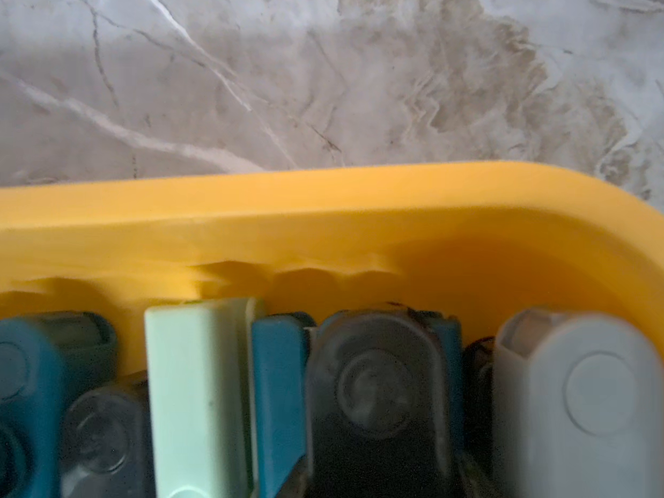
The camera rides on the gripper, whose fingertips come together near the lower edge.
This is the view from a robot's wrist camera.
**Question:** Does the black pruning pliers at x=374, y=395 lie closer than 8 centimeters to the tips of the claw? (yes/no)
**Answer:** Yes

